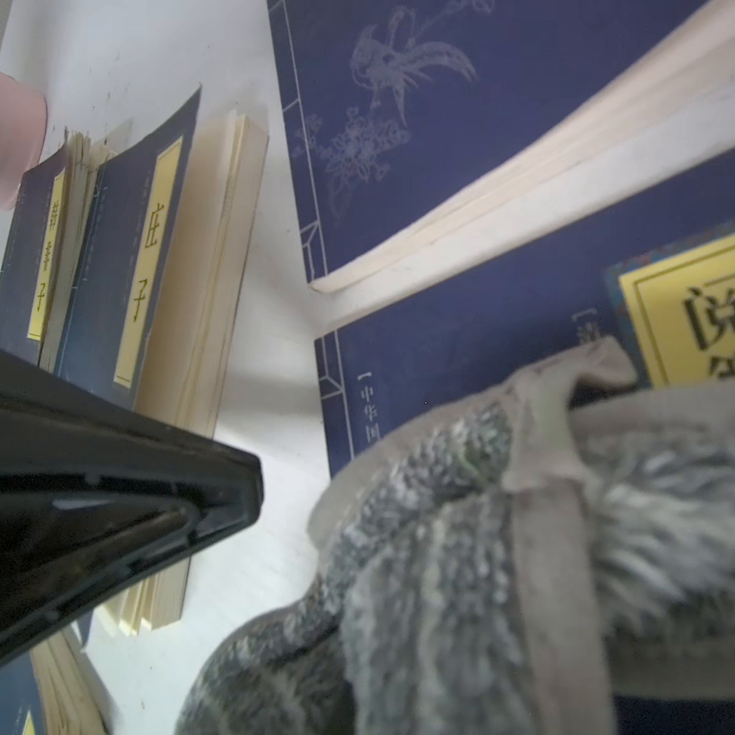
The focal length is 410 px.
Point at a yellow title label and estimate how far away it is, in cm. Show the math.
Pixel: (40, 310)
Endpoints: (35, 339), (63, 170)
Size in pixels = √((63 − 35)² + (339 − 170)²) = 171 px
Actual size ≈ 8.5 cm
Distance = focal length × actual size / size in pixels = 410 × 8.5 / 171 = 20.4 cm
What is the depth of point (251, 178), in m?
0.172
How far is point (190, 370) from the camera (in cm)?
15.6
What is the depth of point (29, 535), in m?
0.096
